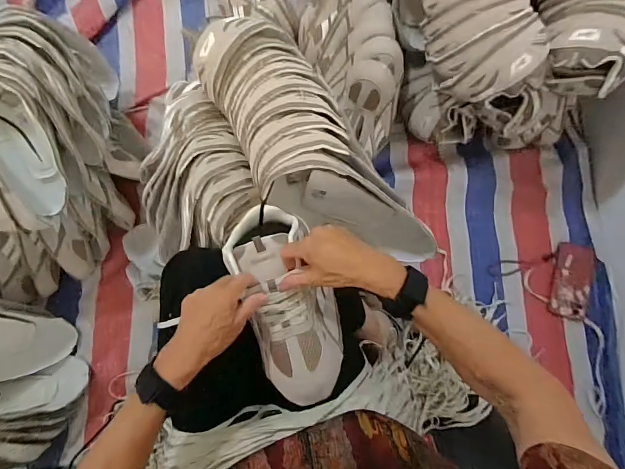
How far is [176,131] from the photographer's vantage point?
614 millimetres

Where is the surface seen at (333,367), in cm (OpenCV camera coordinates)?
(2.3, 16.3, 45.9)

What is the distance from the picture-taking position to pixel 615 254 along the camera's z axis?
935mm

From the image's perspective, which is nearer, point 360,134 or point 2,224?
point 2,224

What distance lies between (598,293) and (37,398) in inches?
46.06

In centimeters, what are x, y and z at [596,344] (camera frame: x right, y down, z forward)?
(57.9, 22.6, 82.7)

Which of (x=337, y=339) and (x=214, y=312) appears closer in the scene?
(x=214, y=312)

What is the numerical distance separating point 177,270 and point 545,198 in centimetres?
81.5

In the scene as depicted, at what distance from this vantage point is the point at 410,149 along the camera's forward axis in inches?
35.29

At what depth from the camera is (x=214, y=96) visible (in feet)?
1.926

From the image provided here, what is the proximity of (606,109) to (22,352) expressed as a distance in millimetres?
1287

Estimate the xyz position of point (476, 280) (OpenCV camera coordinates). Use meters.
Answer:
(0.354, 0.100, 0.849)

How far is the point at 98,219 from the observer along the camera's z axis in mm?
736

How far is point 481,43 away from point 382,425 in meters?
0.607

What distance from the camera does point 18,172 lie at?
24.61 inches

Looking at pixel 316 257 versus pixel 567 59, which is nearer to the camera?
pixel 316 257

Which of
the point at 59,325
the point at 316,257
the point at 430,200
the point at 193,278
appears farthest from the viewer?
the point at 430,200

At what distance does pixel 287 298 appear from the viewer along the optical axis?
0.465 meters

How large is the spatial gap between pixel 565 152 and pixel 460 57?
1.332ft

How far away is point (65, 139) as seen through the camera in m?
0.615

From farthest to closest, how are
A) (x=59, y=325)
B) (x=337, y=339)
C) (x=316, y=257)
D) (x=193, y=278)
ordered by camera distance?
(x=59, y=325)
(x=193, y=278)
(x=337, y=339)
(x=316, y=257)

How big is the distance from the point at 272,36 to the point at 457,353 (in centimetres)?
52.3

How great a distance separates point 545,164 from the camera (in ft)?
2.912
